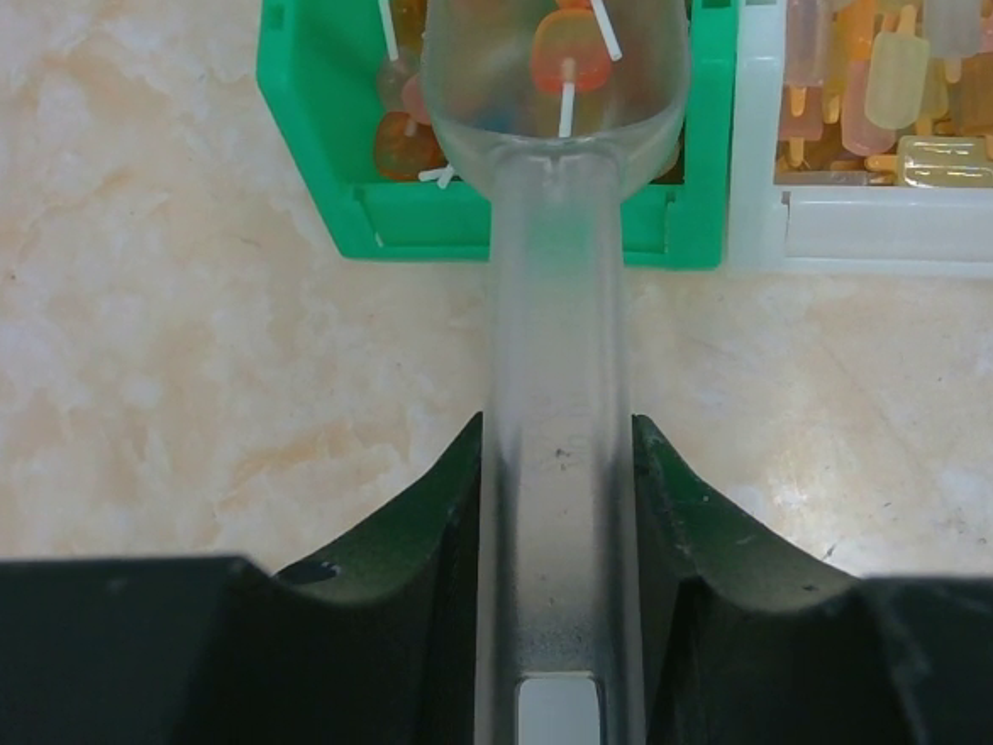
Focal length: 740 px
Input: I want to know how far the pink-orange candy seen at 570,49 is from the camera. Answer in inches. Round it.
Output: about 6 in
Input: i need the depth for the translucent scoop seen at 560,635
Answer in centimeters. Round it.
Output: about 11 cm
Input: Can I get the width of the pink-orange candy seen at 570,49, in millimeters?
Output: about 15 mm
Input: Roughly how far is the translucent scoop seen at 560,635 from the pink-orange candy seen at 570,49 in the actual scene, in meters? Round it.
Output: about 0.11 m
